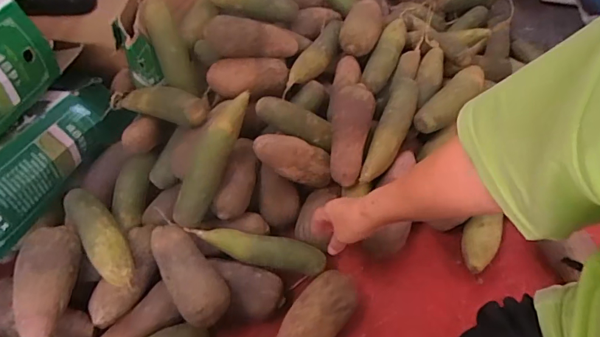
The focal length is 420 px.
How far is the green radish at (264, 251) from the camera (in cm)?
67.4
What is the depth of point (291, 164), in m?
0.701
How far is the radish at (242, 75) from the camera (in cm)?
77.0
